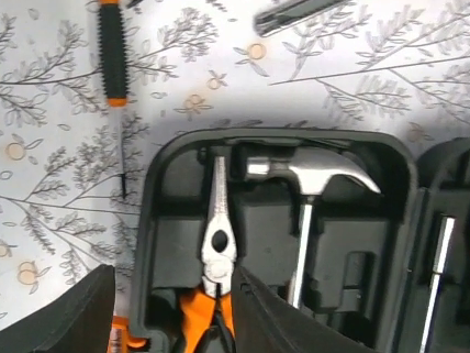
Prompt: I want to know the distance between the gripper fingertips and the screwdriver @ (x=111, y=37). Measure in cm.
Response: 12.1

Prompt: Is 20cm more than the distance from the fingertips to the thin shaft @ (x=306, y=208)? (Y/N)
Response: Y.

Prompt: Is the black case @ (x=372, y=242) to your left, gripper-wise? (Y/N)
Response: N.

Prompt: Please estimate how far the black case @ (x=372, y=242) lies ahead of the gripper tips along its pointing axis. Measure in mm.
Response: 58

